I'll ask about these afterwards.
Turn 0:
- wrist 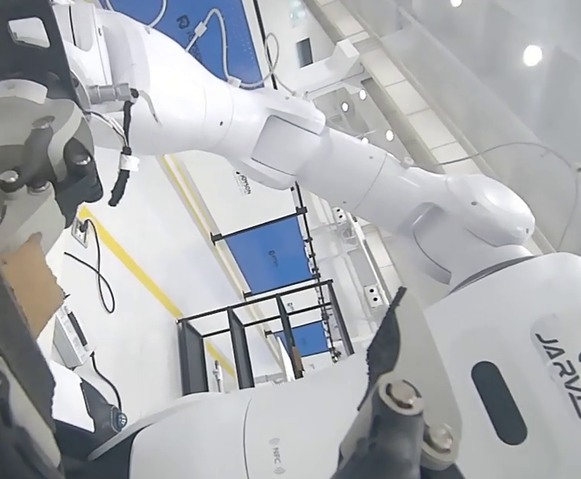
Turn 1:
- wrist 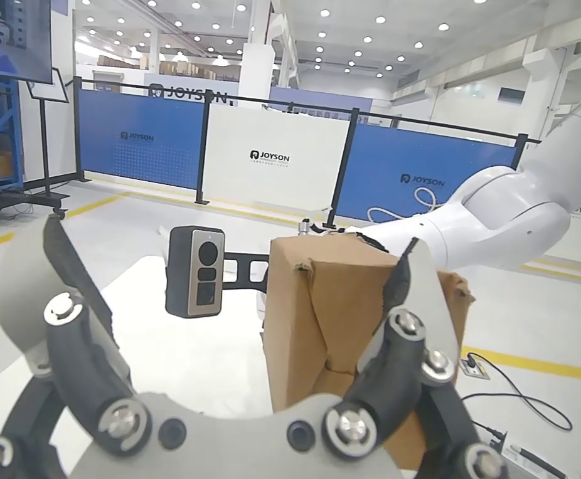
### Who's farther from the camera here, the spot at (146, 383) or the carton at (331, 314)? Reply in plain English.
The spot at (146, 383) is the farther one.

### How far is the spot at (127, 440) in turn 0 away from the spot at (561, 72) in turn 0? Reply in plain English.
Approximately 16.1 feet.

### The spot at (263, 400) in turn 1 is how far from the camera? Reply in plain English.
That's 1.4 feet.

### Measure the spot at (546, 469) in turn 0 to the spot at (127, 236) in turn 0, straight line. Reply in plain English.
Somewhere around 7.0 feet.

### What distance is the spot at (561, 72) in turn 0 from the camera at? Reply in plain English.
Its depth is about 13.5 feet.

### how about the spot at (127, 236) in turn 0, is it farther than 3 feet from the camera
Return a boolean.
True

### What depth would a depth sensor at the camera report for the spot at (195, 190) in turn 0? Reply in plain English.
About 12.4 feet from the camera.

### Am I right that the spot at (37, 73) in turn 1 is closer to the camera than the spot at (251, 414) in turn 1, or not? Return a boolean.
False

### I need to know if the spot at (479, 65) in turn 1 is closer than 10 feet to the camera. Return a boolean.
False

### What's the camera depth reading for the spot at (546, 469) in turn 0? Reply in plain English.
Somewhere near 1.0 feet.

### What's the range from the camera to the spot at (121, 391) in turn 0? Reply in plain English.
It's 5.0 feet away.

